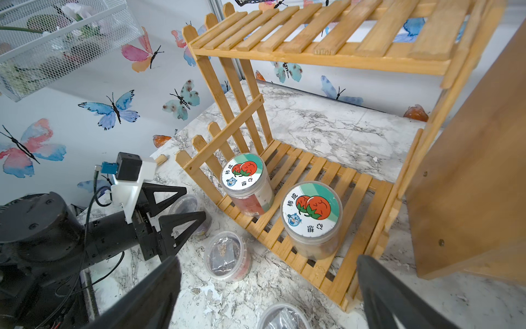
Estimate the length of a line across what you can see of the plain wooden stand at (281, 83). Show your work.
Actual size ≈ 30.3 cm
Edges: (183, 34), (424, 155)
Apparent size = √((424 - 183)² + (155 - 34)²) = 270 px
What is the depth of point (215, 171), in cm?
37.0
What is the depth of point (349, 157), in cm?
41.3
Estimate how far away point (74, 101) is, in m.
0.499
